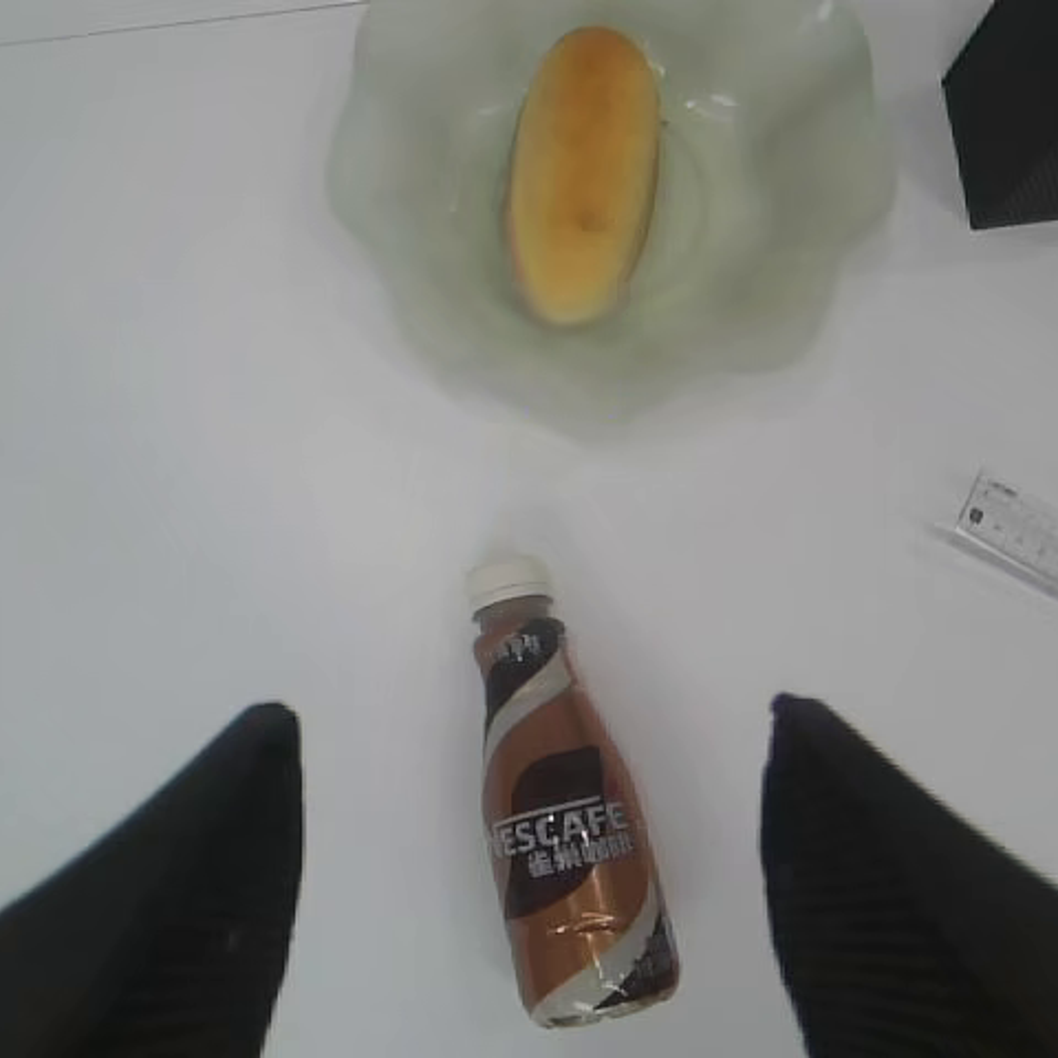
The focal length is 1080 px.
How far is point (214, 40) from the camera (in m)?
0.491
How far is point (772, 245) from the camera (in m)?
0.458
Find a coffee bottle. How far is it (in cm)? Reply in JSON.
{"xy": [556, 799], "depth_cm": 38.1}
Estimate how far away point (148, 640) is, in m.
0.447
